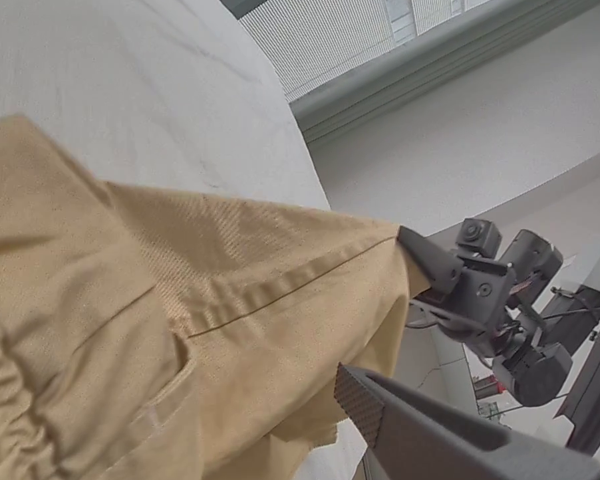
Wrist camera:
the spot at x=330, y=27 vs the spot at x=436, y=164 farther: The spot at x=436, y=164
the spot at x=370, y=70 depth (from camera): 1.76 m
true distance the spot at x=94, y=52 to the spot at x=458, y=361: 2.66 m
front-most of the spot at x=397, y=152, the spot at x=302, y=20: The spot at x=302, y=20
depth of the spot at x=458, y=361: 2.37 m
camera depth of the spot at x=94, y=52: 0.26 m
